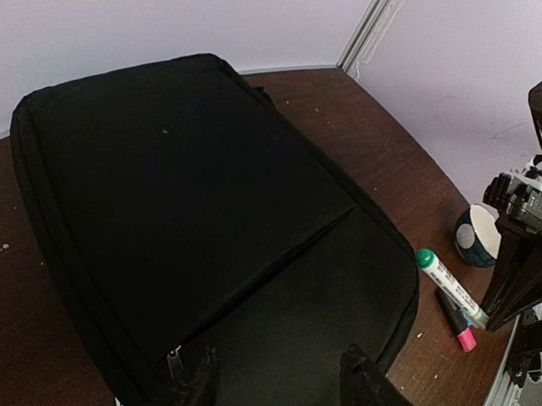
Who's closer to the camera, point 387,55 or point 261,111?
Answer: point 261,111
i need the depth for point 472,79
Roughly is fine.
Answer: 48 cm
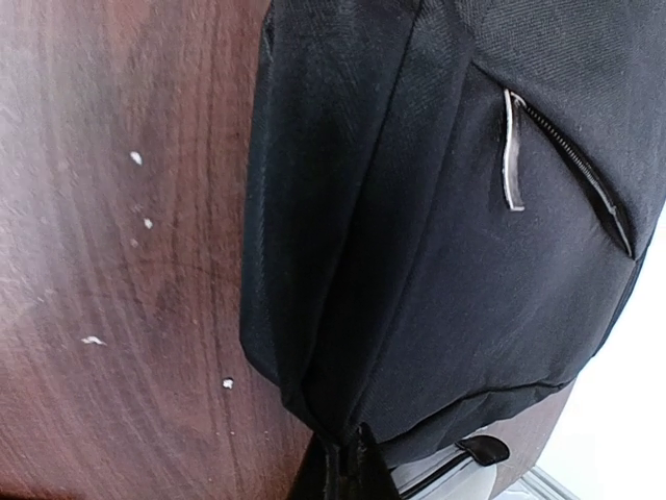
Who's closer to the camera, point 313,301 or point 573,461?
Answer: point 313,301
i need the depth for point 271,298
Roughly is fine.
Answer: 12 cm
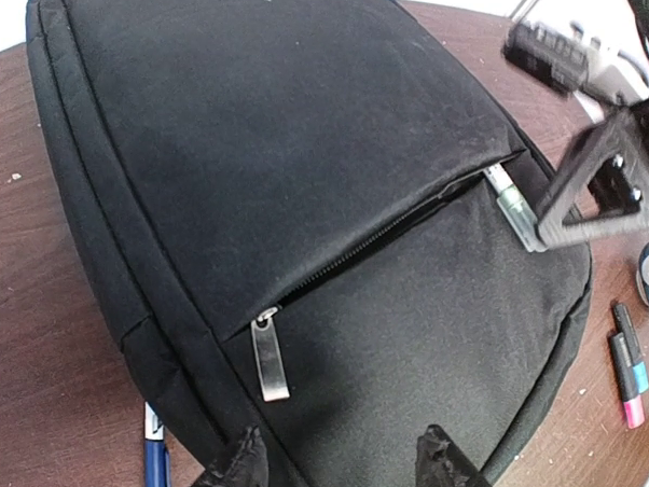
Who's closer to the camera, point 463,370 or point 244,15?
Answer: point 463,370
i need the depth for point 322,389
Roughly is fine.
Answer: 12 cm
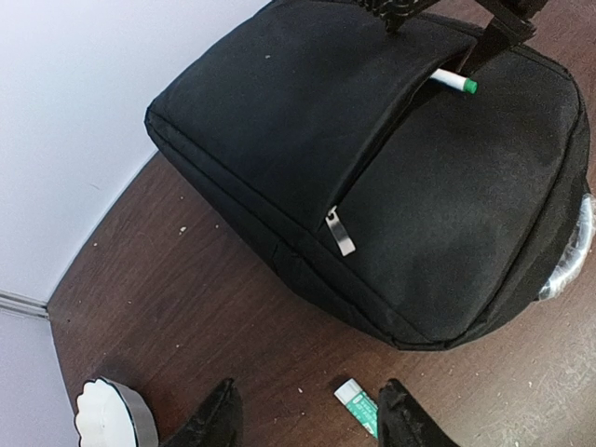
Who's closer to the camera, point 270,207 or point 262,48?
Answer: point 270,207
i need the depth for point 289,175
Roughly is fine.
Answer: 21 cm
